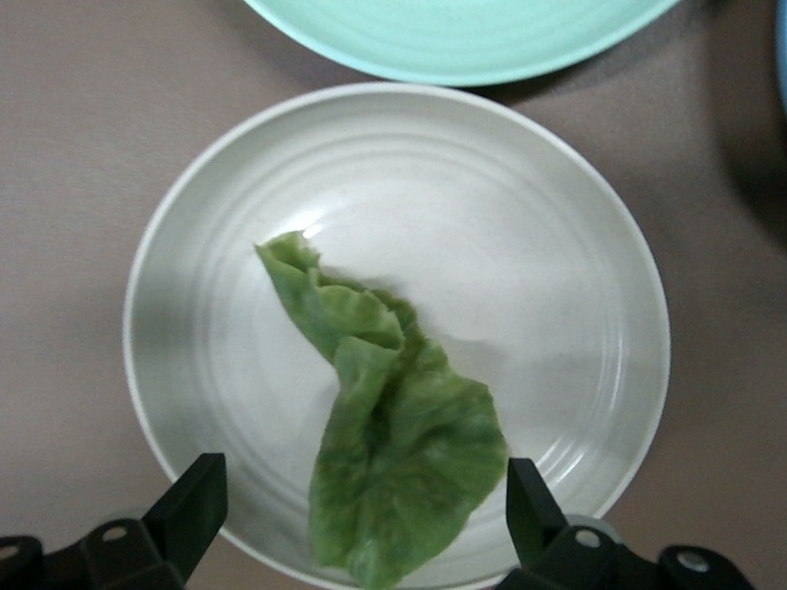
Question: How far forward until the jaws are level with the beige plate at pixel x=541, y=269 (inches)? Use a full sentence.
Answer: The forward distance from the fingertips along the tool axis to the beige plate at pixel x=541, y=269 is 0.7 inches.

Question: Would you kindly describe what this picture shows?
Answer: A crumpled green leaf, apparently lettuce, rests on a round white plate between two black gripper fingers, with part of a mint-green plate at the top and a brownish-grey surface beneath.

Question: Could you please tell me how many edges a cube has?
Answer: A cube has 12 edges.

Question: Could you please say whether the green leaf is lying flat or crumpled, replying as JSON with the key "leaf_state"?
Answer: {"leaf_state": "crumpled"}

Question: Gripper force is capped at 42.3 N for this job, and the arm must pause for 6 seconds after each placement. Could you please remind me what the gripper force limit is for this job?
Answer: The gripper force is limited to 42.3 N.

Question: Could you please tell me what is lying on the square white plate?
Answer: The white plate is actually round, and a green leaf that looks like lettuce is lying on it.

